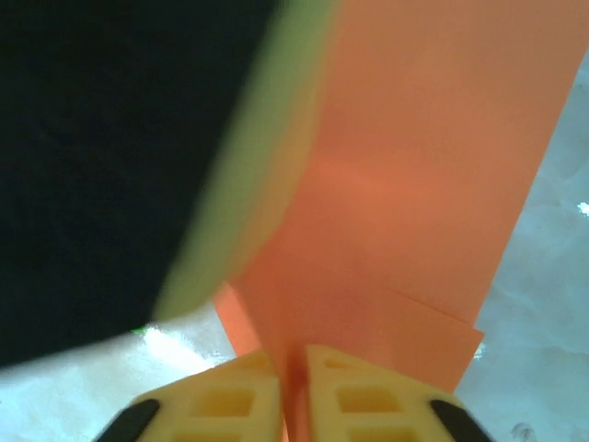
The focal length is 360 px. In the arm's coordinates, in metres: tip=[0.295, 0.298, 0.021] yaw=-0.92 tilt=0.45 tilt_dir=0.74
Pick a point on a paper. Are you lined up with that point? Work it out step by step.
Paper: at (414, 185)
Spot straight below the gripper: (299, 343)
Error right in the image ≈ 0.034 m
Error up in the image ≈ 0.046 m
Image right, in the arm's axes = (cos(yaw), sin(yaw)) = (cos(-0.92), sin(-0.92)) = (0.606, -0.796)
Image up, in the arm's axes = (-sin(yaw), cos(yaw)) = (0.796, 0.606)
Move = error right × image right + error up × image up = 0.034 × (0.606, -0.796) + 0.046 × (0.796, 0.606) = (0.057, 0.001) m
New position = tip + move = (0.295, 0.298) + (0.057, 0.001) = (0.352, 0.299) m
Length of the move = √(0.057² + 0.001²) = 0.057 m
Lined up (within 0.02 m)? 0.057 ≥ 0.02, so no
